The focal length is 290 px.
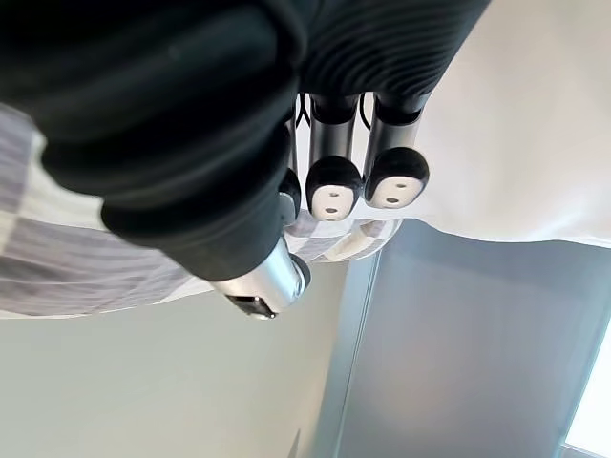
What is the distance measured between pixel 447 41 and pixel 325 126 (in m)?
0.058

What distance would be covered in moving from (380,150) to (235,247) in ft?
0.279

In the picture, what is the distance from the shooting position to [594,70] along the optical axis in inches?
8.09

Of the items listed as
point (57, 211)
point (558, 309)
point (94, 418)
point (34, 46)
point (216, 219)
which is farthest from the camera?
point (558, 309)

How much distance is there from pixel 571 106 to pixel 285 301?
11.05 inches

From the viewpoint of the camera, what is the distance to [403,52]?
0.076 m

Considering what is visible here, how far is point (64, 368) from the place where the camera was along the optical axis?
52.3 cm

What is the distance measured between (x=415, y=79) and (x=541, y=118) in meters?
0.228

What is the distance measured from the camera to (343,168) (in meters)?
0.130

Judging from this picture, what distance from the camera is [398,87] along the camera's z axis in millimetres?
90

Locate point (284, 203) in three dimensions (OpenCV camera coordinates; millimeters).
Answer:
(-6, -16, 129)

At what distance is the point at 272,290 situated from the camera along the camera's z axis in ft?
0.329

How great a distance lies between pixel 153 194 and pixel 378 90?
0.076m

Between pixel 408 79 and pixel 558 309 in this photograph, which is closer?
pixel 408 79

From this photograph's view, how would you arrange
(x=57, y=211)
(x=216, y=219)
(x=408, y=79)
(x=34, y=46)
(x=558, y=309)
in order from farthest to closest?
1. (x=558, y=309)
2. (x=57, y=211)
3. (x=408, y=79)
4. (x=216, y=219)
5. (x=34, y=46)

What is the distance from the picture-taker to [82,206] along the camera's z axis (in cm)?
15.6

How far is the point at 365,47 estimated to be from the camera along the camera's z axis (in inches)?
2.92

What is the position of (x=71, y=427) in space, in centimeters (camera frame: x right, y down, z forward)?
(-43.8, 36.3, 54.9)

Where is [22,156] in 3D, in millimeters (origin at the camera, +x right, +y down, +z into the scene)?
(-121, -37, 125)

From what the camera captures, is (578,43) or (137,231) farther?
(578,43)

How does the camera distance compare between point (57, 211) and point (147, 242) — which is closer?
point (147, 242)

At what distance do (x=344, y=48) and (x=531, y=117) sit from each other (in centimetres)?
24.9

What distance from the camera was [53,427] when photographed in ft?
1.722
